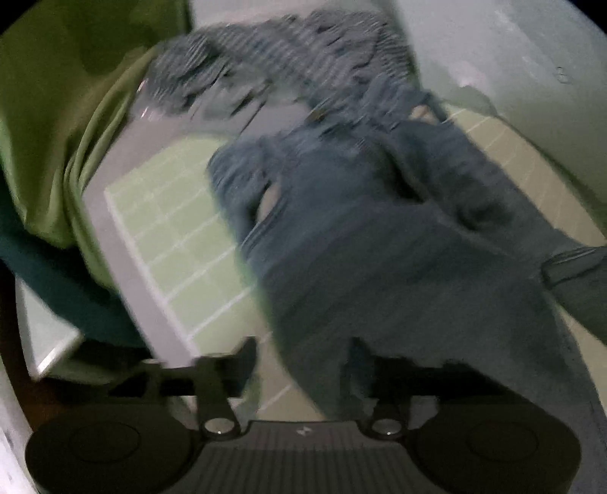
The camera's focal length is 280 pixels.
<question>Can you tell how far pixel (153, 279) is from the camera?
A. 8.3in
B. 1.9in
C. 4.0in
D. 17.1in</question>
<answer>A</answer>
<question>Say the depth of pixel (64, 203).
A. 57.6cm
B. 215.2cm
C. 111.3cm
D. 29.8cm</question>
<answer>D</answer>
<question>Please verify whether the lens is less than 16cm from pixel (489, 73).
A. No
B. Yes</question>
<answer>A</answer>
